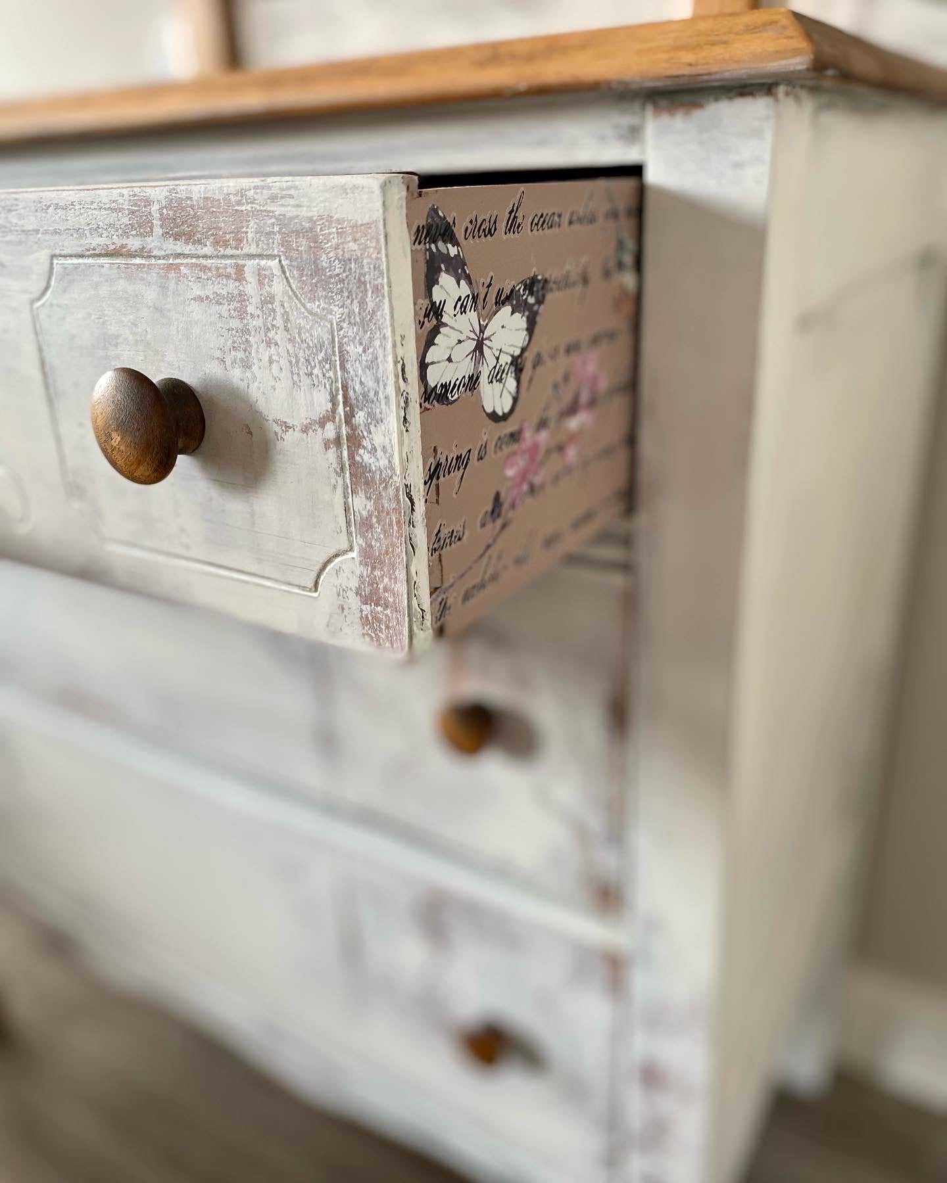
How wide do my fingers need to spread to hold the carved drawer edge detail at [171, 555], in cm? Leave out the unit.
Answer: 11.5
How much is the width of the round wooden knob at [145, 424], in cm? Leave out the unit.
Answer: 3.8
